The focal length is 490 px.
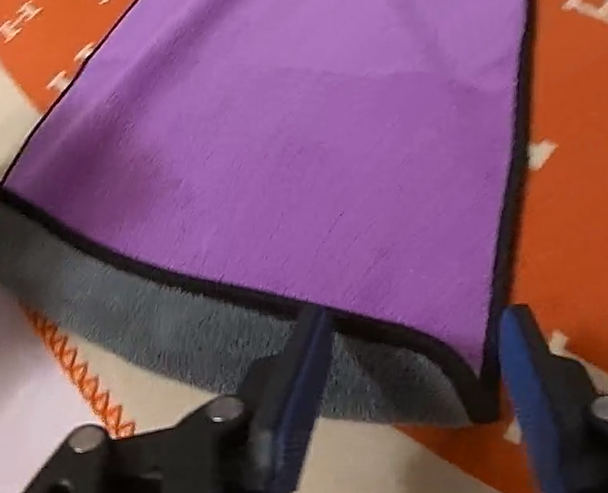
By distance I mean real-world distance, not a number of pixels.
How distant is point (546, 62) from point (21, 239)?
0.932ft

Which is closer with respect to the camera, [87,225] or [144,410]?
[144,410]

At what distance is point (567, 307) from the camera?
16.3 cm

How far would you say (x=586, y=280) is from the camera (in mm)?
164

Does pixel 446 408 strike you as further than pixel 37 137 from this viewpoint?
No

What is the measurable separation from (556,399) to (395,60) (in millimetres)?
197

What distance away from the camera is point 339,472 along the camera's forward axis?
0.16 m

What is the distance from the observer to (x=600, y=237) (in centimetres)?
17.0

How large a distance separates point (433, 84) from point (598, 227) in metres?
0.10

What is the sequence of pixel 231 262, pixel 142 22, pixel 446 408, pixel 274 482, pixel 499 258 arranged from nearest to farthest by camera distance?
1. pixel 274 482
2. pixel 446 408
3. pixel 499 258
4. pixel 231 262
5. pixel 142 22

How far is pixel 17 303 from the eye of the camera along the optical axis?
0.23m

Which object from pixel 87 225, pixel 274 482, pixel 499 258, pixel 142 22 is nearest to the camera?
pixel 274 482

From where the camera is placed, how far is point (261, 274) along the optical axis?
196 millimetres

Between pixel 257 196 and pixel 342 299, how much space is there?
0.202ft

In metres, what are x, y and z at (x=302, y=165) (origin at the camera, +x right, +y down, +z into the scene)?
(-0.001, -0.036, 0.214)

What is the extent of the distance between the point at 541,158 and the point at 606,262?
2.21 inches

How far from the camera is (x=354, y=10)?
251mm

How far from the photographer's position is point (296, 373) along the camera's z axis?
0.10 metres

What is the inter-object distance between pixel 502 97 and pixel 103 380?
8.87 inches

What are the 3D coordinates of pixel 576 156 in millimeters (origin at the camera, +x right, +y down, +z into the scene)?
(121, -39, 187)

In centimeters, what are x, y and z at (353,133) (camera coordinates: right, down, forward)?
(2.2, -5.2, 21.5)

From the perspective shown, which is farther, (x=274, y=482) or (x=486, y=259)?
(x=486, y=259)

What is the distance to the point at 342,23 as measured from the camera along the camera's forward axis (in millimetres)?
249
